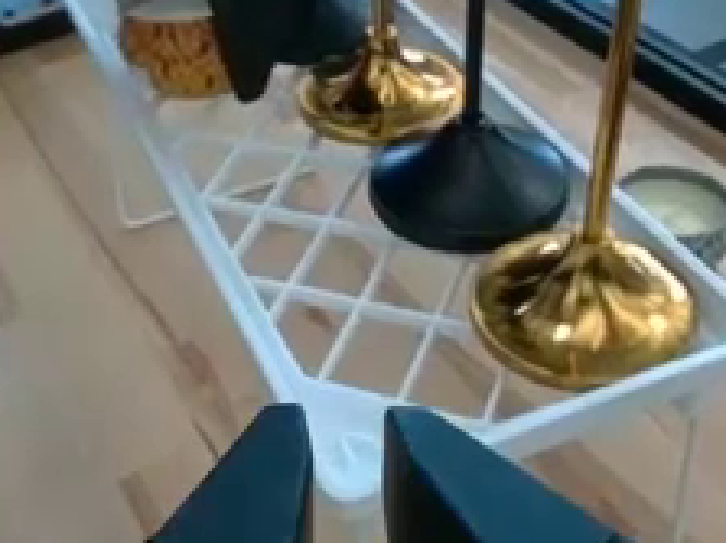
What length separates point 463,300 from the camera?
331 mm

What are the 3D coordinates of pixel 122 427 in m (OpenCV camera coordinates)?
(-0.114, 0.073, 0.490)

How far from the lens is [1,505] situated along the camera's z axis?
0.458m

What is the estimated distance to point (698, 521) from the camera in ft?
1.455

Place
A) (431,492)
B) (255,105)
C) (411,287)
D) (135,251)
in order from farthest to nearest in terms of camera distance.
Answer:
1. (135,251)
2. (255,105)
3. (411,287)
4. (431,492)

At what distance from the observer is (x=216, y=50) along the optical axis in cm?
39.6

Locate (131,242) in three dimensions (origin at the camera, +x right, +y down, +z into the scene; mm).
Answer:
(-131, -16, 593)

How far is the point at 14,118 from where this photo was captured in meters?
0.694

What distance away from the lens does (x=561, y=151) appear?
14.79 inches

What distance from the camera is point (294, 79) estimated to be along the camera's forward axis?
1.439ft

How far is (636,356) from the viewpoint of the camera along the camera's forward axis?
0.304m

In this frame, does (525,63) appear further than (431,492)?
Yes

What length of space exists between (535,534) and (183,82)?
1.135 ft

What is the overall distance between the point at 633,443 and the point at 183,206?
231 mm

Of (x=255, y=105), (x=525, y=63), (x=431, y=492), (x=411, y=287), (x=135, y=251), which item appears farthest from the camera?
(x=525, y=63)

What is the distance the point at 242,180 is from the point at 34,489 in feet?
0.591

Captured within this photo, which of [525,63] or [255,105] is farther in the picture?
[525,63]

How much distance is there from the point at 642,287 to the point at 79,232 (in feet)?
1.235

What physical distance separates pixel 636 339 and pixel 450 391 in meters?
0.055

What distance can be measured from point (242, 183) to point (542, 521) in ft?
1.059

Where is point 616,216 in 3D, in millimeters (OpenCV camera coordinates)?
(80, -17, 348)

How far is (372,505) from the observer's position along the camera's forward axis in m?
0.276

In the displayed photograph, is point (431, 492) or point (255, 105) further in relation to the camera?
point (255, 105)
